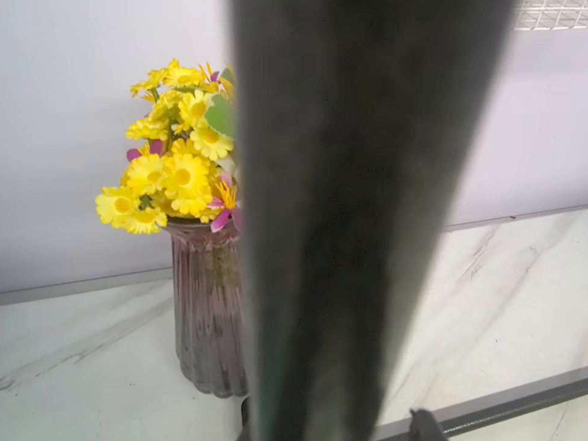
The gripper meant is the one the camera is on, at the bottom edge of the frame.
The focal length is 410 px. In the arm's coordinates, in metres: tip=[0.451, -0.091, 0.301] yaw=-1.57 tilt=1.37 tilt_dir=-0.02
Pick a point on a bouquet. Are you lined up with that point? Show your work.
Bouquet: at (169, 176)
Where the gripper would land if lowered vertically: (348, 431)
Error right in the image ≈ -0.084 m
Error up in the image ≈ 0.117 m
Image right, in the arm's axes = (cos(yaw), sin(yaw)) = (cos(-1.57), sin(-1.57)) = (0.001, -1.000)
Image up, in the arm's axes = (-sin(yaw), cos(yaw)) = (1.000, 0.001)
Move = error right × image right + error up × image up = -0.084 × (0.001, -1.000) + 0.117 × (1.000, 0.001) = (0.117, 0.084) m
New position = tip + move = (0.451, -0.091) + (0.117, 0.084) = (0.568, -0.007) m
Length of the move = √(0.117² + 0.084²) = 0.144 m
Lined up (within 0.02 m)? 0.144 ≥ 0.02, so no
